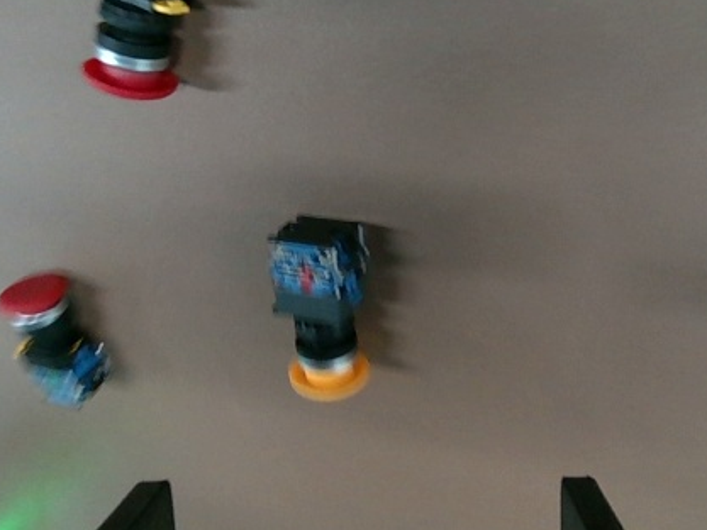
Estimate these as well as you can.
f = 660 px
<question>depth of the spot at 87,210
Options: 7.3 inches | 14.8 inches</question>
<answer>14.8 inches</answer>
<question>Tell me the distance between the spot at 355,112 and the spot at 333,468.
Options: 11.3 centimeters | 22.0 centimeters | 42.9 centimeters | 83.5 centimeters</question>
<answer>22.0 centimeters</answer>
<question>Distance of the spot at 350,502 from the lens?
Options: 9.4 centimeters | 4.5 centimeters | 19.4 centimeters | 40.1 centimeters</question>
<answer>40.1 centimeters</answer>
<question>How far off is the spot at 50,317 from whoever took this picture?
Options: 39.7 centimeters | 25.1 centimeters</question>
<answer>39.7 centimeters</answer>
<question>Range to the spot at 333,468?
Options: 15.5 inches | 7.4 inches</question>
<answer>15.5 inches</answer>
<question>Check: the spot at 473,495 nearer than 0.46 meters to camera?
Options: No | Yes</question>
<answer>Yes</answer>
